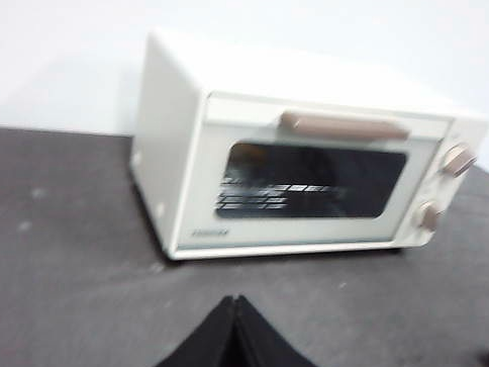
The side offset from the fingertips to the oven at (307, 158) works out to 7 centimeters to the right.
Looking down the gripper's axis, the fingertips are behind the oven at (307, 158) by 35 centimeters.
